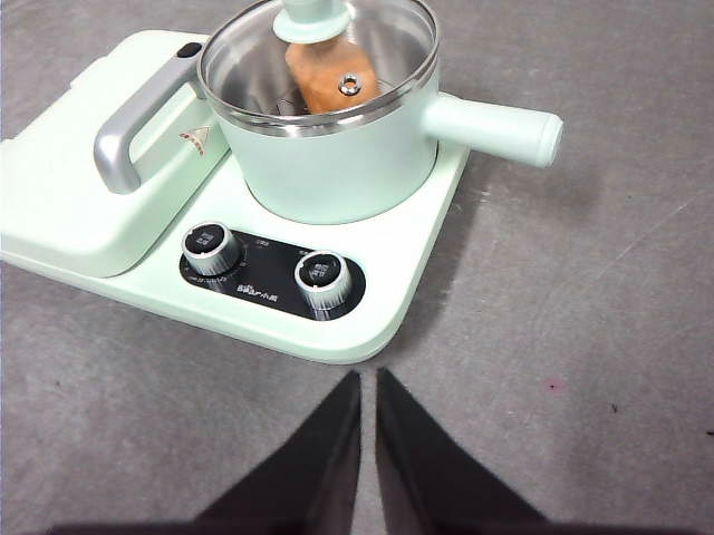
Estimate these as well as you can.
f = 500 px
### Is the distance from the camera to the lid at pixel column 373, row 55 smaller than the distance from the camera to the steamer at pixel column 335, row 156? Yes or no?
no

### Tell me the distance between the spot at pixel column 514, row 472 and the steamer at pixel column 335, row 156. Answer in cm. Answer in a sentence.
Measured in 3D, the distance from the spot at pixel column 514, row 472 to the steamer at pixel column 335, row 156 is 22 centimeters.

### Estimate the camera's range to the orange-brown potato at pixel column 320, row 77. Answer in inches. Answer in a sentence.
From the viewpoint of this photo, the orange-brown potato at pixel column 320, row 77 is 13 inches away.

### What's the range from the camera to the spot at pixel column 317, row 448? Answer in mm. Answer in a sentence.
The z-distance from the camera to the spot at pixel column 317, row 448 is 84 millimeters.

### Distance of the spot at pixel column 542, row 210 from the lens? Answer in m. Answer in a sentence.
The distance between the lens and the spot at pixel column 542, row 210 is 0.41 meters.

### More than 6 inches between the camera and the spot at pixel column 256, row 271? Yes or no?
yes

